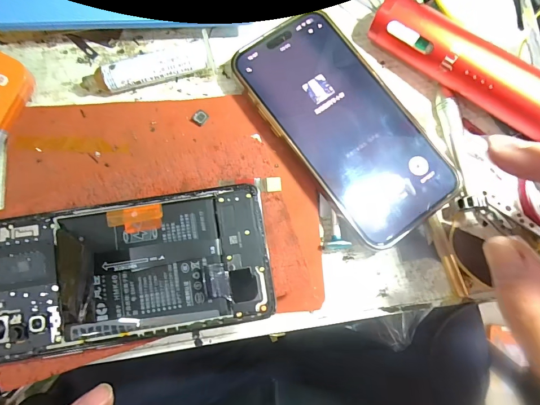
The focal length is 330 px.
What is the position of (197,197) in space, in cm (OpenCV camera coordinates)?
(-4.0, -0.3, 18.5)

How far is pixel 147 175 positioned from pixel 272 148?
83 mm

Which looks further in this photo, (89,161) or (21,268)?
(89,161)

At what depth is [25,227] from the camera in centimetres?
18.2

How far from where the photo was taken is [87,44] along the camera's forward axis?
23.9cm

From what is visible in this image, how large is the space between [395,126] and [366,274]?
100mm

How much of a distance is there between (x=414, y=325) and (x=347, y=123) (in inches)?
10.38

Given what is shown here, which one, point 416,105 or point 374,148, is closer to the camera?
point 374,148

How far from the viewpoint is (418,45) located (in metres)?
0.220

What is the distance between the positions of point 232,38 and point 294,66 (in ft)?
0.190

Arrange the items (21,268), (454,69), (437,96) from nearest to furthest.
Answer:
(21,268) < (454,69) < (437,96)

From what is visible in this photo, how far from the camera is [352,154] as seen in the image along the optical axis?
0.216 m

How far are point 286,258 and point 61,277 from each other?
0.122 meters

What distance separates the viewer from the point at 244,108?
9.10 inches

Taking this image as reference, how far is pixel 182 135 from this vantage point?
8.88 inches

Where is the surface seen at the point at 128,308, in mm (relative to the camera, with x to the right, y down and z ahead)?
(-75, 56, 175)

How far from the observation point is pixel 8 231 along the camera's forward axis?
17.8cm

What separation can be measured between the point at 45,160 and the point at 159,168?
0.292 feet

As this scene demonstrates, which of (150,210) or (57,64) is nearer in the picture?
(150,210)

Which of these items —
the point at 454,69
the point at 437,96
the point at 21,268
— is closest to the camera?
the point at 21,268

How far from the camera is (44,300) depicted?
0.175m

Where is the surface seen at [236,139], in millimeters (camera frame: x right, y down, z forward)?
(-20, -37, 198)

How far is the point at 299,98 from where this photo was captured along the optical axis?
0.220 meters
